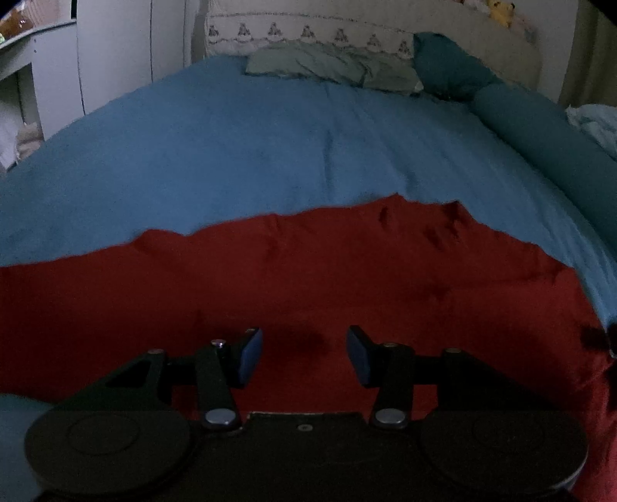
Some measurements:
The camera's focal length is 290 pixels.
When you look at this photo, can you tell me which of the two, the surface at x=358, y=168 or the surface at x=432, y=41, is positioned farther away from the camera that took it?
Answer:
the surface at x=432, y=41
How far back from the lens is the surface at x=208, y=320?
Answer:
17.6cm
Check which of the surface at x=471, y=300 and the surface at x=354, y=406 is farther from the camera.
Answer:
the surface at x=471, y=300
the surface at x=499, y=320 or the surface at x=162, y=182 nearer to camera
Answer:
the surface at x=499, y=320
